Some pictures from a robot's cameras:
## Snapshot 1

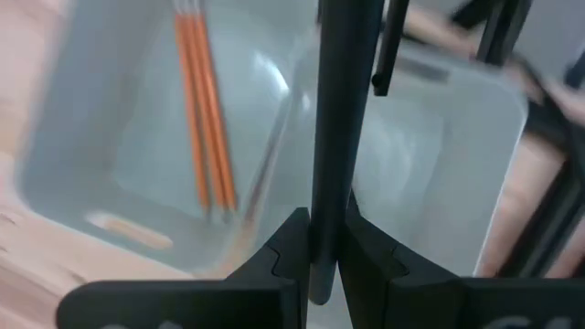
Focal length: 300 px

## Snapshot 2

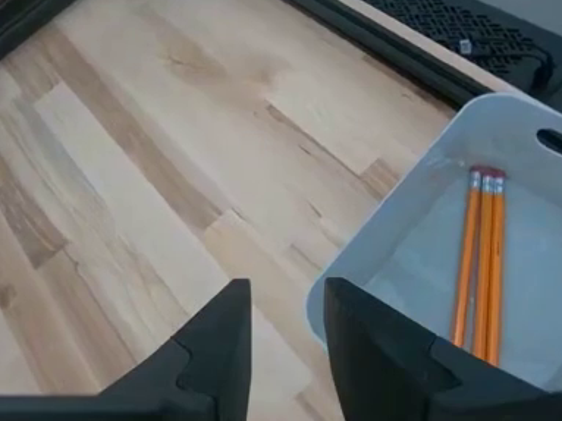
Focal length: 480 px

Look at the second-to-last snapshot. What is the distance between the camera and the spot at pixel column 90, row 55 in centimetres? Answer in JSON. {"estimate_cm": 20}
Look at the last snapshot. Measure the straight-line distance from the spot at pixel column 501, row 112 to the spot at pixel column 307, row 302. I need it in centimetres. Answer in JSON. {"estimate_cm": 17}
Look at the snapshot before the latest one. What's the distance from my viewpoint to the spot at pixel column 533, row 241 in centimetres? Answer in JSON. {"estimate_cm": 23}
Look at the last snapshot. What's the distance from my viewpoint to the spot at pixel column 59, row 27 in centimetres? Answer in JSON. {"estimate_cm": 56}
